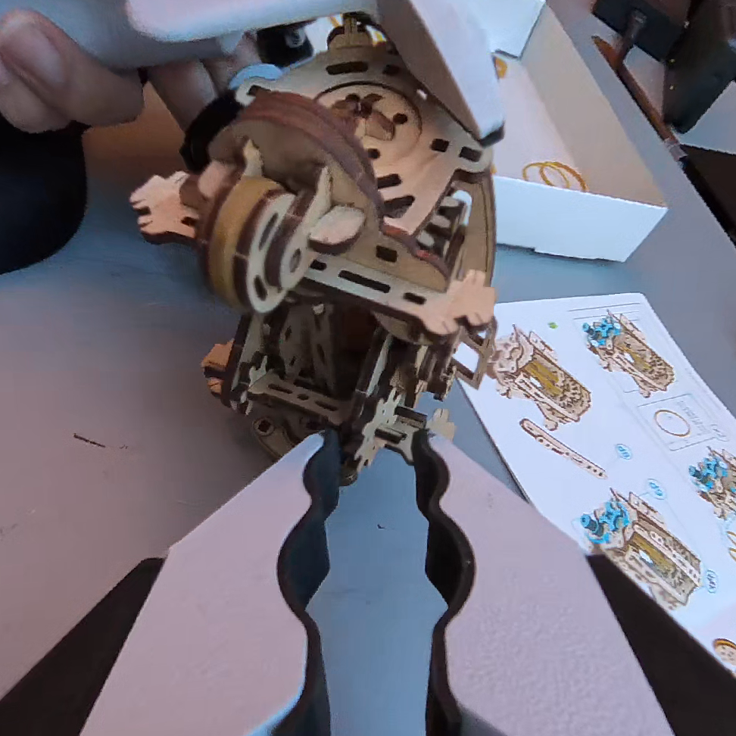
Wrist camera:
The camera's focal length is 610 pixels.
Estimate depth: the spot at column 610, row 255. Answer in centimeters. Close to 32 centimeters.
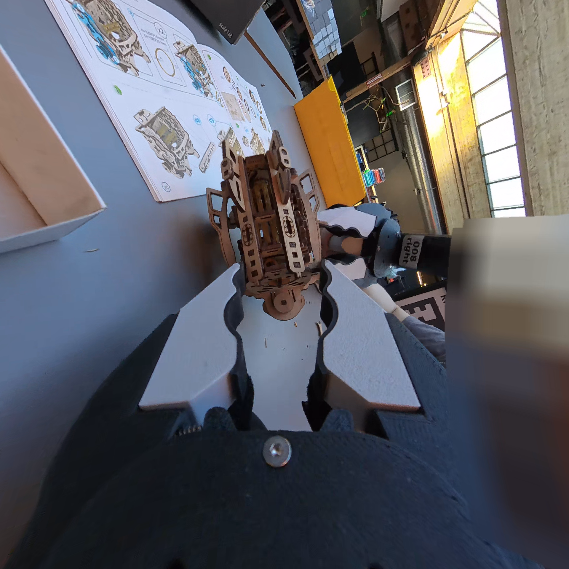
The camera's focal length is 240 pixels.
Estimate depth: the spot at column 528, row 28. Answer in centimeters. Close to 297 centimeters.
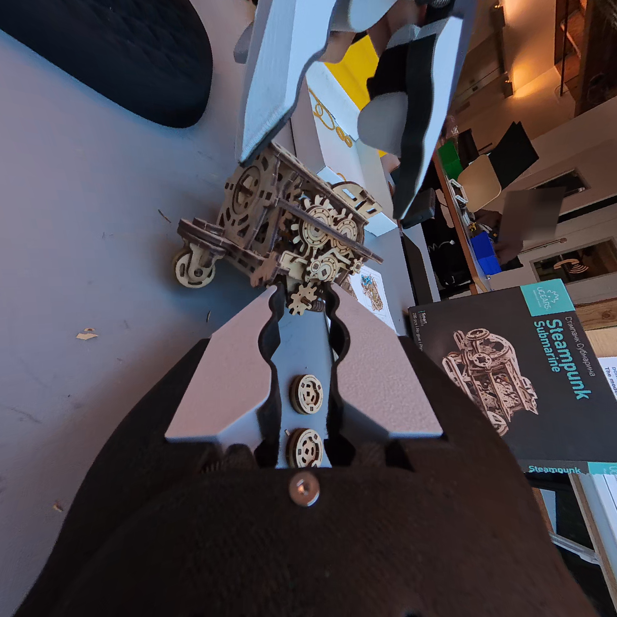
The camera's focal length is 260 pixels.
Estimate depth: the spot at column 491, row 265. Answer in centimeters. Close to 183 centimeters.
